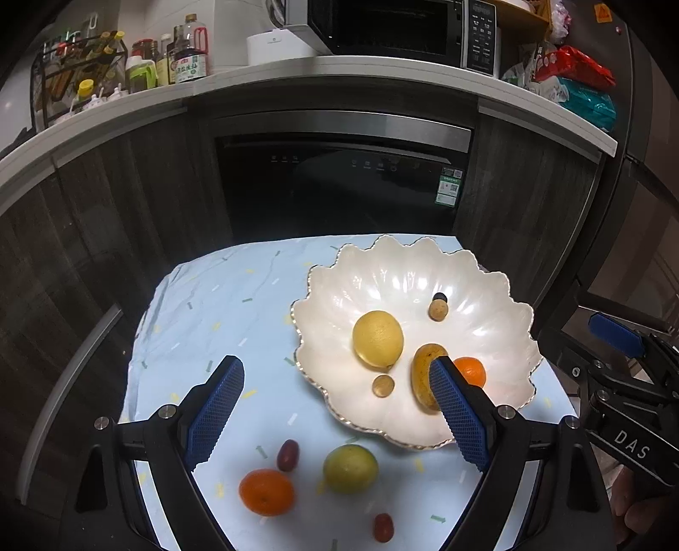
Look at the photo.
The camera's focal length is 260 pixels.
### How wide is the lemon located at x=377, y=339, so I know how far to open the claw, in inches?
2 inches, roughly.

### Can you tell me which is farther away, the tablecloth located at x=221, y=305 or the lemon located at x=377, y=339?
Looks like the tablecloth.

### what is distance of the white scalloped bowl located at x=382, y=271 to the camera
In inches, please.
Depth: 14 inches.

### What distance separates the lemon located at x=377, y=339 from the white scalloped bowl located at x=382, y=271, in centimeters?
That's roughly 13 centimeters.

